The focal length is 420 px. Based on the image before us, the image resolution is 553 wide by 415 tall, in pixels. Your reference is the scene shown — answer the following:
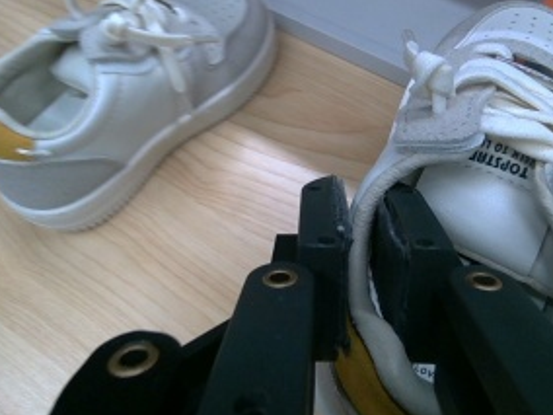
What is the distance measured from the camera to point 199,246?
0.668 ft

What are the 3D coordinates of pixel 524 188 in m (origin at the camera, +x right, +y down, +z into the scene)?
(0.049, -0.004, 0.079)

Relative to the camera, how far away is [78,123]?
17.0cm

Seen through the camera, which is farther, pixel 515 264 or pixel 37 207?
pixel 37 207

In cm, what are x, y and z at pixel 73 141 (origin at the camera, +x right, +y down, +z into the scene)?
(-7.8, -2.6, 17.1)

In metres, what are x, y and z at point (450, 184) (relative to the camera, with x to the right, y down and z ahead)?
(0.037, -0.005, 0.086)

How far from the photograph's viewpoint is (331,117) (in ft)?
0.746

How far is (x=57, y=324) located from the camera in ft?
0.642

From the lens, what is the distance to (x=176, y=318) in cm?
19.0

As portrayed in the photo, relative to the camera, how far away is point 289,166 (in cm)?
21.7

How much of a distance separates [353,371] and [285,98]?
0.595 ft

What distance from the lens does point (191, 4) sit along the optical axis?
0.214 metres

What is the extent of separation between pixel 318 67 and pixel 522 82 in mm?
173

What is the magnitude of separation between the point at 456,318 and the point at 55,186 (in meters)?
0.168

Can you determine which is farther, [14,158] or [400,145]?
[14,158]

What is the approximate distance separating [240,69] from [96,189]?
0.090 m

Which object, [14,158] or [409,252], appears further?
[14,158]

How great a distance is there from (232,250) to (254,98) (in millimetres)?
90

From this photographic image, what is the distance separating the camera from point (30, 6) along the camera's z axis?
0.968 feet

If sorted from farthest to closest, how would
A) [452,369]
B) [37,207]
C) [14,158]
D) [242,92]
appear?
1. [242,92]
2. [37,207]
3. [14,158]
4. [452,369]

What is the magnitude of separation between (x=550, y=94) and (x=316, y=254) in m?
0.059

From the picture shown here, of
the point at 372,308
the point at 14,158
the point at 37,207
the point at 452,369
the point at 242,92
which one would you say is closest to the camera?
the point at 452,369

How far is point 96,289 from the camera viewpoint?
201 mm
